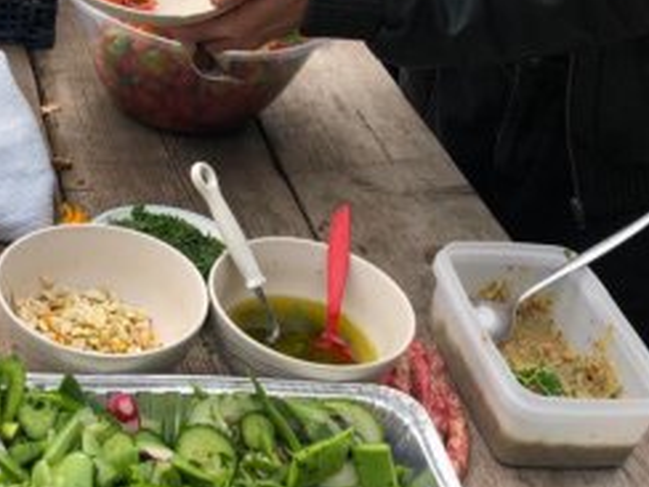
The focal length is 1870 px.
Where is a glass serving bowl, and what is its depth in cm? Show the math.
Location: (179, 75)
Edge pixels: (91, 51), (275, 97)
Apparent size = √((275 − 91)² + (97 − 51)²) = 190 px
Actual size ≈ 17.7 cm
Distance from the camera = focal length × actual size ÷ apparent size = 1870 × 17.7 ÷ 190 = 174.2 cm
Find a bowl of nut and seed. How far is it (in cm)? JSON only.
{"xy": [99, 299], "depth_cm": 152.6}
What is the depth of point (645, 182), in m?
1.81
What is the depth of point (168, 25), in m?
1.65
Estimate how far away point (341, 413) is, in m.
1.38
